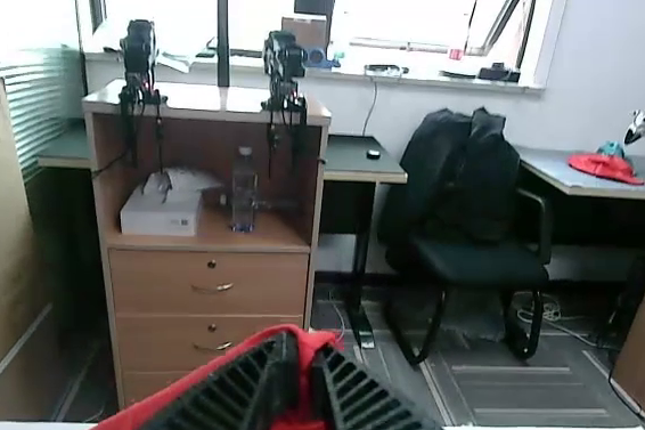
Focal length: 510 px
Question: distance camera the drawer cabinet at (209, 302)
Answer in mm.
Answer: Maybe 1491 millimetres.

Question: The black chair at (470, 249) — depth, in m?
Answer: Depth: 2.028 metres.

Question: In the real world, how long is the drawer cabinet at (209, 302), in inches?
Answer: Somewhere around 21.0 inches.

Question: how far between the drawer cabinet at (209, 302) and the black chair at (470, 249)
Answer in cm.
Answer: Around 106.8 centimetres, point to point.

